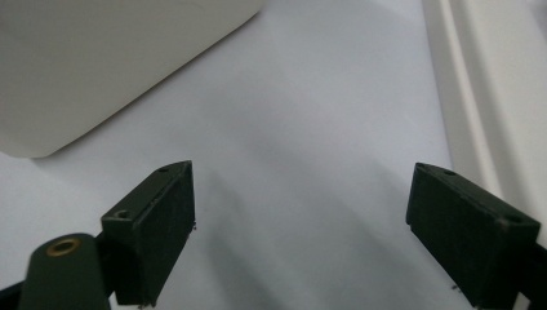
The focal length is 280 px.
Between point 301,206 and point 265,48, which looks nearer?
point 301,206

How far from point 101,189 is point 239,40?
0.109m

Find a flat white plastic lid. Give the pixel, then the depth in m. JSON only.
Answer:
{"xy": [490, 97], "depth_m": 0.124}

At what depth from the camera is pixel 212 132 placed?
5.45 inches

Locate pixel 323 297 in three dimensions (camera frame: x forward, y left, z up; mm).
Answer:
(107, -19, -55)

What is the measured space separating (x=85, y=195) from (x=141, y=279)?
80 mm

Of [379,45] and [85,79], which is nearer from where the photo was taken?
[85,79]

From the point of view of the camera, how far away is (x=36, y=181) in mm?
125

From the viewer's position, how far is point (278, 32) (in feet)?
0.562

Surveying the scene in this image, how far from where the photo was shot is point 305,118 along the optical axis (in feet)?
0.473

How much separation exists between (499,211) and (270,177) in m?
0.084

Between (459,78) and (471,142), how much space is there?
3.7 cm

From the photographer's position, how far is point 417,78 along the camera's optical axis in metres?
0.158

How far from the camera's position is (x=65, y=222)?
116 millimetres

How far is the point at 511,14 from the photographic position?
0.481 feet

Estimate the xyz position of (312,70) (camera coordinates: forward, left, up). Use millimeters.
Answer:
(158, -22, 48)

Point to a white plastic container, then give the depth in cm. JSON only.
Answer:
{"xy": [97, 66], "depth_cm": 11.0}

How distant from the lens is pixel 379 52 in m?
0.166

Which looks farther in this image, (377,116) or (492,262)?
(377,116)
